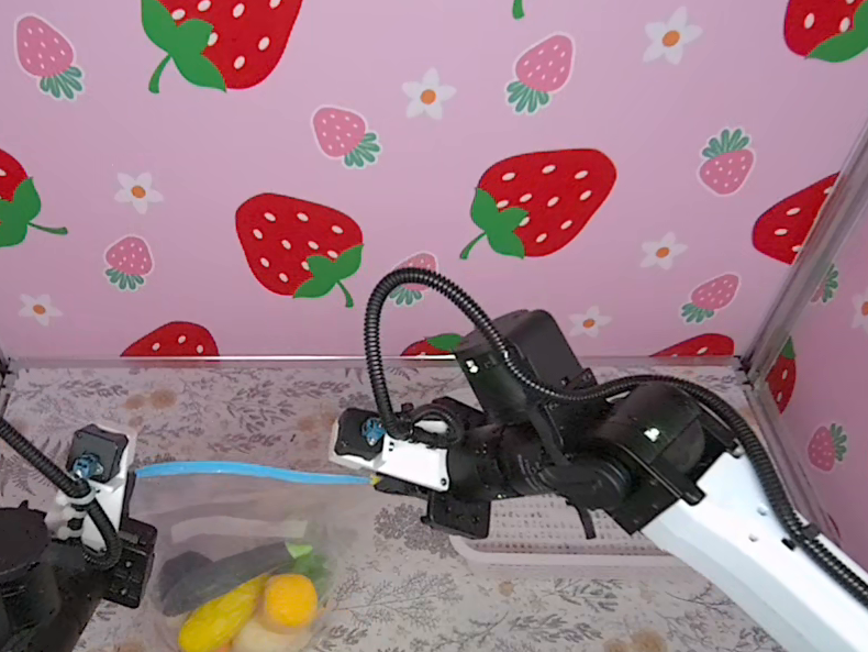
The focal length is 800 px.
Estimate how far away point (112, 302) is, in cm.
117.6
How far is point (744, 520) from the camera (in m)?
0.454
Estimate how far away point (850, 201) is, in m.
1.029
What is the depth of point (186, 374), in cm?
123.4
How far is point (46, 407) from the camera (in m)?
1.189
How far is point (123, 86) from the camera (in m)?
0.946
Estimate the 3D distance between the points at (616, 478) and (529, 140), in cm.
67.3
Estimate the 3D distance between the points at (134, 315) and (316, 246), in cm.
30.0
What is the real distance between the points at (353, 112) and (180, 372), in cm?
47.4
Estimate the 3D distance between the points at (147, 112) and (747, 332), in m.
0.937
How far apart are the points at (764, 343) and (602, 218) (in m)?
0.370
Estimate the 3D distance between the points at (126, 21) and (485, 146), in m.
0.445
